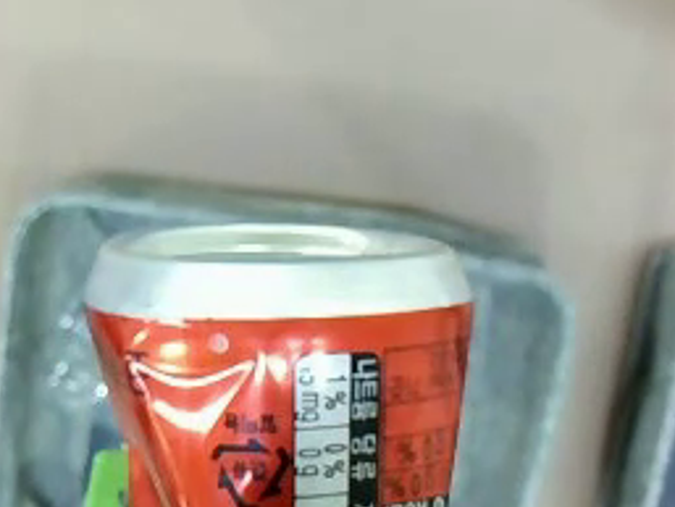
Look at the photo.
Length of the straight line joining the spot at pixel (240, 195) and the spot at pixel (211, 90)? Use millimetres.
Looks like 61 millimetres.
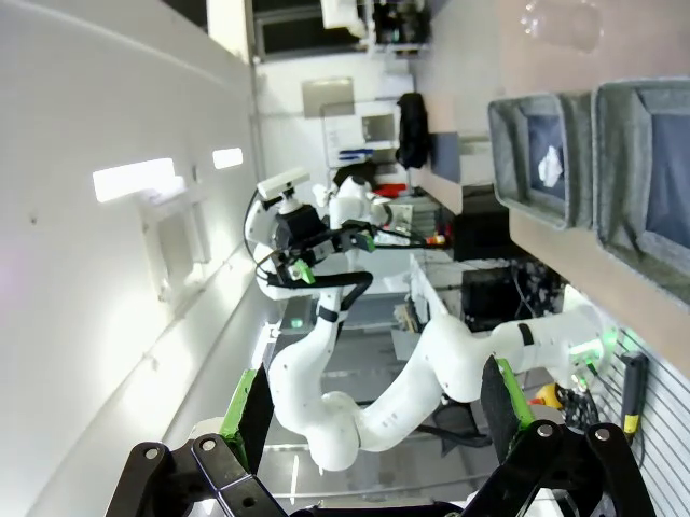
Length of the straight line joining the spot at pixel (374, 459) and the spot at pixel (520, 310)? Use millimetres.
Looks like 1782 millimetres.
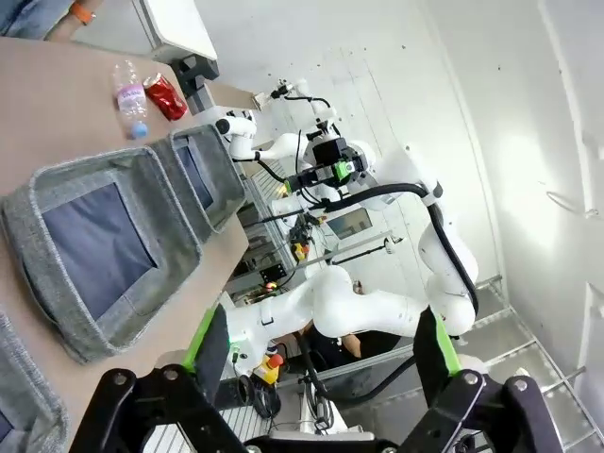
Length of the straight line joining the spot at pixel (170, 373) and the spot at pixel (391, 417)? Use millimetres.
Looks like 3180 millimetres.
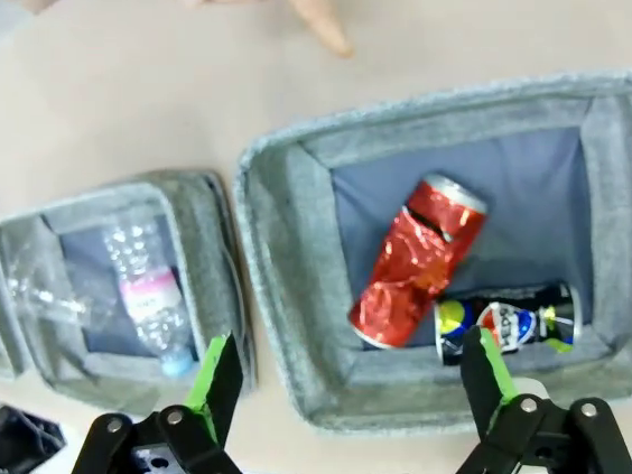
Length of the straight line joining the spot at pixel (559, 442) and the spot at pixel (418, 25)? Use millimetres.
Looks like 300 millimetres.
